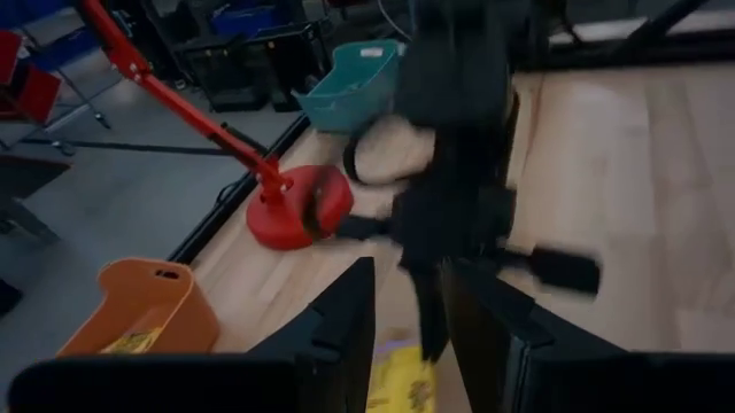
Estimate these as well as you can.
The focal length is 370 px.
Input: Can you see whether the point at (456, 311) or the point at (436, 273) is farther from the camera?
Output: the point at (436, 273)
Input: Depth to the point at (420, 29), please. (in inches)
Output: 8.1 in
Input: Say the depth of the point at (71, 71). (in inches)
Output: 149.8 in
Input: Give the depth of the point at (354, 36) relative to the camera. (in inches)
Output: 131.0 in
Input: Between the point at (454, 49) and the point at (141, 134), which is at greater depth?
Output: the point at (141, 134)
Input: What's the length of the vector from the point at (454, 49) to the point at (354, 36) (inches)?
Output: 136.5 in
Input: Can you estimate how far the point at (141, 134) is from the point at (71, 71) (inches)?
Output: 61.3 in
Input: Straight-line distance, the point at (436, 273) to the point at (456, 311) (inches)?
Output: 6.8 in
